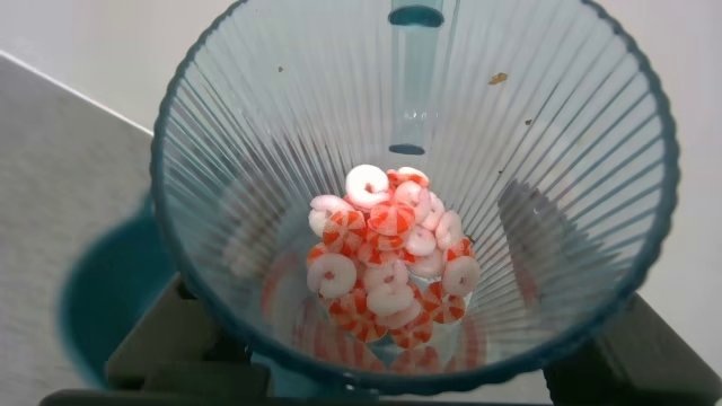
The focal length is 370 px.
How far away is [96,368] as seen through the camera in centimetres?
21.0

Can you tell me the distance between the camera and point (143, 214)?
0.270 m

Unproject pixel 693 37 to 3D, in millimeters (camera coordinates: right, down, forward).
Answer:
(209, -106, 227)

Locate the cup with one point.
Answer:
(282, 134)

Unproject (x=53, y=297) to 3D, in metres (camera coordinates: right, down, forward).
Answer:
(-0.233, 0.069, 0.277)

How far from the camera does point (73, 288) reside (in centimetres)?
22.5

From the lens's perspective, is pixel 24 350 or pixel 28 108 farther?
pixel 28 108

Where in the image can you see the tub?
[96, 287]

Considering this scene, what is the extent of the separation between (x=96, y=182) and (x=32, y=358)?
158 mm

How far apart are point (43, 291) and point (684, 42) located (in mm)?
479

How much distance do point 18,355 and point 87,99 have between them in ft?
0.869

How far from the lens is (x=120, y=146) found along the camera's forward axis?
1.224 ft

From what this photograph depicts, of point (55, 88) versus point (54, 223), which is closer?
point (54, 223)

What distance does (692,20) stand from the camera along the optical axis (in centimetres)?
22.2

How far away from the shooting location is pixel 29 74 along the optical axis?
1.252 ft

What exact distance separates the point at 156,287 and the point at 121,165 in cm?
14.6

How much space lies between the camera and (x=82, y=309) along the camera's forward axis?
23.0cm

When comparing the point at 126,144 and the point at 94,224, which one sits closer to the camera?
the point at 94,224

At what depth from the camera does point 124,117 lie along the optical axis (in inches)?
15.49
